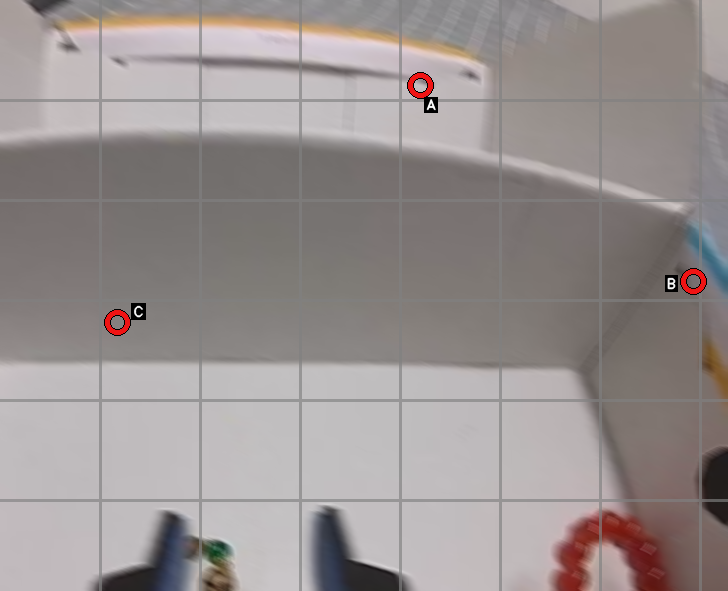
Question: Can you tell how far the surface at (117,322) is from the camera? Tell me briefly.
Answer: The range from the camera to the surface at (117,322) is 22.2 cm.

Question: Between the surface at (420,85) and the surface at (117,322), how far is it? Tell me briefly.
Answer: Straight-line distance, the surface at (117,322) to the surface at (420,85): 31.1 cm.

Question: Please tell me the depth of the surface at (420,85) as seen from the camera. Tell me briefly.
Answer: The surface at (420,85) is at a depth of 42.4 cm.

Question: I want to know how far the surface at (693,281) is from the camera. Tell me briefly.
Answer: The camera sees the surface at (693,281) at a depth of 23.0 cm.

